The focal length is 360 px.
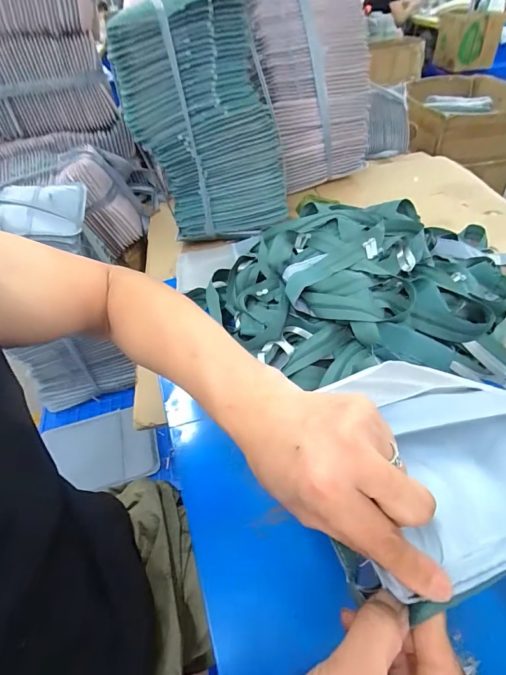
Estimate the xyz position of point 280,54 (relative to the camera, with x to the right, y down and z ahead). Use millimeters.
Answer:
(74, -714, 925)

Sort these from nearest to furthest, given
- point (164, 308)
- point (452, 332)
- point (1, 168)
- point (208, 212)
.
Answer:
point (164, 308)
point (452, 332)
point (208, 212)
point (1, 168)

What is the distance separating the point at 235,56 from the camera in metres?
0.768

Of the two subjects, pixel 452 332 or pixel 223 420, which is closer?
pixel 223 420

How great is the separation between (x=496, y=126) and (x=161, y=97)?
1323mm

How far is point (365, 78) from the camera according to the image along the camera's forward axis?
100.8 centimetres

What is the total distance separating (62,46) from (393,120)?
3.335 ft

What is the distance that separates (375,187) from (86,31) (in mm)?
872

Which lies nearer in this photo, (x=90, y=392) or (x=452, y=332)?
(x=452, y=332)

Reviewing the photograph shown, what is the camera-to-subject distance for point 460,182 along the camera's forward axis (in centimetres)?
102.2

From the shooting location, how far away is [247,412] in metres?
0.256

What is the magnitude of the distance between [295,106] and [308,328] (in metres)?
0.716

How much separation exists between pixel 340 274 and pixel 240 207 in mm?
436

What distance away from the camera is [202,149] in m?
0.856

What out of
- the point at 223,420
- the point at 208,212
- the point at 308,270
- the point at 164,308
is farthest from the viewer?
the point at 208,212

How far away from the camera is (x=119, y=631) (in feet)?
1.101

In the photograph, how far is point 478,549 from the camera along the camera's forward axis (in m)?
0.192

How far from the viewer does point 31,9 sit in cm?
95.2

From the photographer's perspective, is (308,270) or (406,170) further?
(406,170)

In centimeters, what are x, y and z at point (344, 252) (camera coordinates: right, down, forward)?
(17.0, -15.4, 64.3)

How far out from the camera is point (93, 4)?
989 millimetres

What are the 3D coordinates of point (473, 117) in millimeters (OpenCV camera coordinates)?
(859, -853, 1349)

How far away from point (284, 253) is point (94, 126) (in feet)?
2.790
